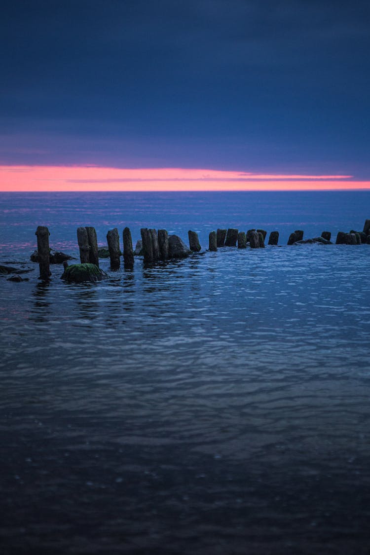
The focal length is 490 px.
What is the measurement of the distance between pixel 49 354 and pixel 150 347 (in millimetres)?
2098

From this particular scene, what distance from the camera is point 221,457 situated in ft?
19.6

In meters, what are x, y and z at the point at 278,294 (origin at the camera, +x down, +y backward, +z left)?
(0.59, -17.20, -3.29)

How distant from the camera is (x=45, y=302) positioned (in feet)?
51.5

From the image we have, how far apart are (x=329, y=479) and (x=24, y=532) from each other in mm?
3248

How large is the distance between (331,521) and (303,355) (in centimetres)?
528

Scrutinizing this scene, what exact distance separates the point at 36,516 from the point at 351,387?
5.43m

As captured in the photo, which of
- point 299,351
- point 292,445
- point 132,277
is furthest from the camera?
point 132,277

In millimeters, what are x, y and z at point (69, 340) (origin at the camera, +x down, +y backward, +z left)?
(1428, -11109, 2606)

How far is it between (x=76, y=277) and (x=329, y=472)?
15.4m

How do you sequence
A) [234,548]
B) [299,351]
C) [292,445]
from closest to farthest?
1. [234,548]
2. [292,445]
3. [299,351]

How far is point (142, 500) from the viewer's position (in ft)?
16.7

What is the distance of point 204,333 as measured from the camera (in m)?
11.8

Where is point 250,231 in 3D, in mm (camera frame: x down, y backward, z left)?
(-3470, -36750, -4891)

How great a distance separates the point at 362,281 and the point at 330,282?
4.34 ft

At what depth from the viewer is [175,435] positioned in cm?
654

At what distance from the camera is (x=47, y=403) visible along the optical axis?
24.6 ft

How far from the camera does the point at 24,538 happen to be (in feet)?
14.8

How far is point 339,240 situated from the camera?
36.7 m

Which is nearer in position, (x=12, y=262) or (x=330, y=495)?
(x=330, y=495)

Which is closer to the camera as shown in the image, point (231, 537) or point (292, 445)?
point (231, 537)

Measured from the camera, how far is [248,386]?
828cm
